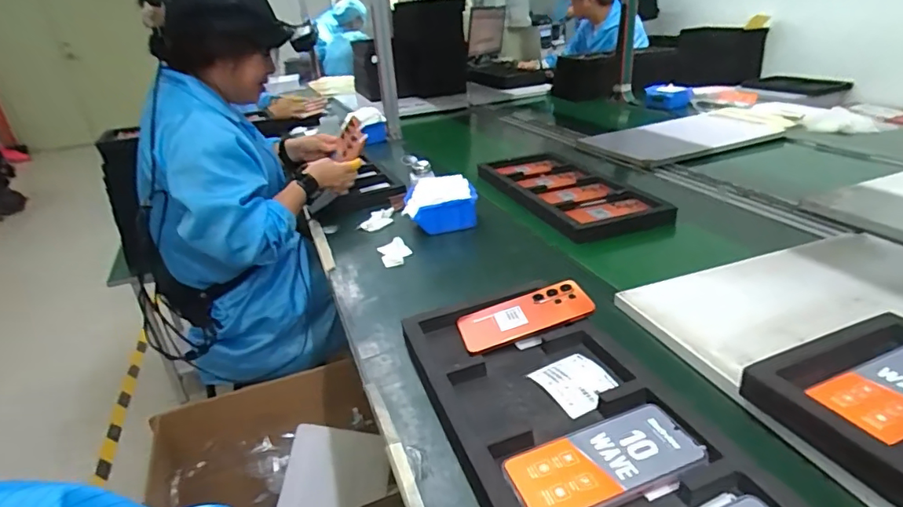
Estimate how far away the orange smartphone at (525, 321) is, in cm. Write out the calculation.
Edge pixels: (461, 339), (587, 294)
Actual size parallel to the image plane ≈ 17.6 cm
Size in the image = sqrt((587 - 461)^2 + (339 - 294)^2) = 134 px
Focal length ≈ 510 px
Distance = focal length * actual size / size in the image = 510 * 17.6 / 134 = 67.0 cm
